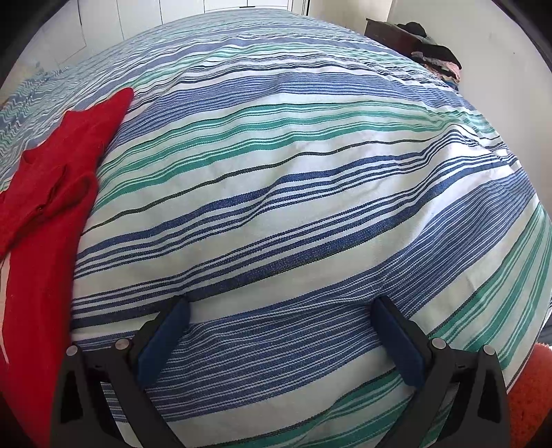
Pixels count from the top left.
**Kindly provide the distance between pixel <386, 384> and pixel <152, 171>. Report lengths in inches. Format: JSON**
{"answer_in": 6.8}

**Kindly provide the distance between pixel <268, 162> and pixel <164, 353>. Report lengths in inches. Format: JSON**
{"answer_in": 4.3}

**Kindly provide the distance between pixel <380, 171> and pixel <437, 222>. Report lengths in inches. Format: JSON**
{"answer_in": 1.9}

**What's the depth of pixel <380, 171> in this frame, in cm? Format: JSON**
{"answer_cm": 12.0}

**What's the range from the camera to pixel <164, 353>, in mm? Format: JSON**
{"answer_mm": 66}

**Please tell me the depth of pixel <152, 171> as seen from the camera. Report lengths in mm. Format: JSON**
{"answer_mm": 111}

